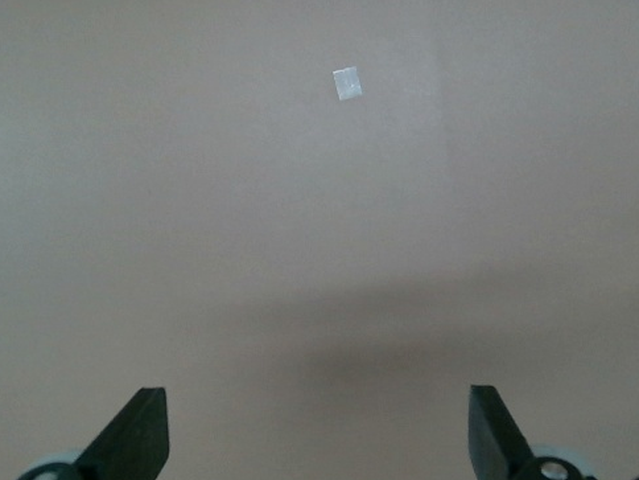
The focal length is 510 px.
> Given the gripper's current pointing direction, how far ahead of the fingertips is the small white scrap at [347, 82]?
36.7 cm
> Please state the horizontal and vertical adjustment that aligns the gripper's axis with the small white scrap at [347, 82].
right by 0.7 cm and up by 15.3 cm
